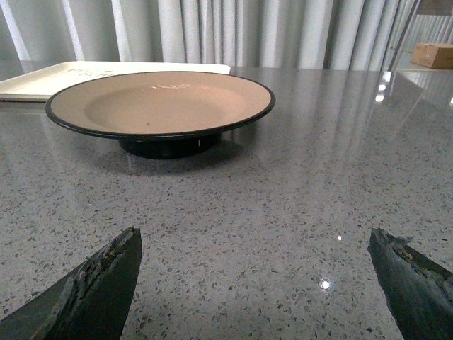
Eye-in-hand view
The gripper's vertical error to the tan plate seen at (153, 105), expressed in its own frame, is 3.0 centimeters down.
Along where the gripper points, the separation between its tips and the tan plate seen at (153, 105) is 26.0 centimeters.
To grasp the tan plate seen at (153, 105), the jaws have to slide left.
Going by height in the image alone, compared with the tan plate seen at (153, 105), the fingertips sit lower.
